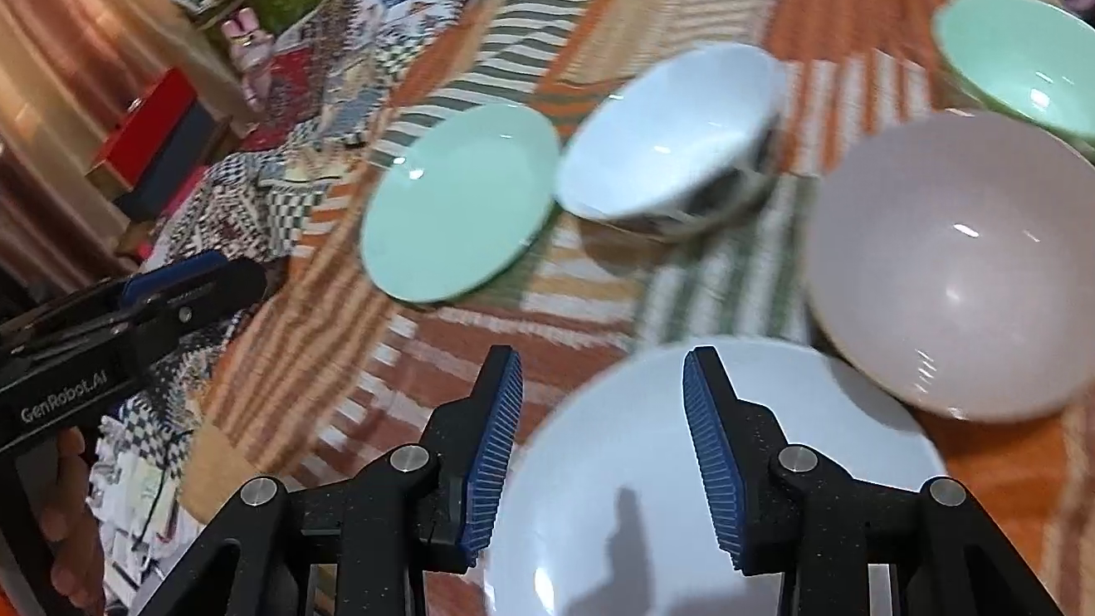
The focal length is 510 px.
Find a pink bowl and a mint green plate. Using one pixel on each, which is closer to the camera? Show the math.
Pink bowl: at (972, 263), depth ≈ 20.3 cm
Mint green plate: at (460, 213), depth ≈ 38.4 cm
Depths: 20.3 < 38.4
Closer: pink bowl
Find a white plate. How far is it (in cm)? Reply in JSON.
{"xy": [696, 544], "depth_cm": 18.7}
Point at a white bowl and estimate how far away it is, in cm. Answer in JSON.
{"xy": [669, 141], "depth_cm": 33.0}
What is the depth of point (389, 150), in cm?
44.2
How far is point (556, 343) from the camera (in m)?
0.28
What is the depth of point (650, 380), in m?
0.22
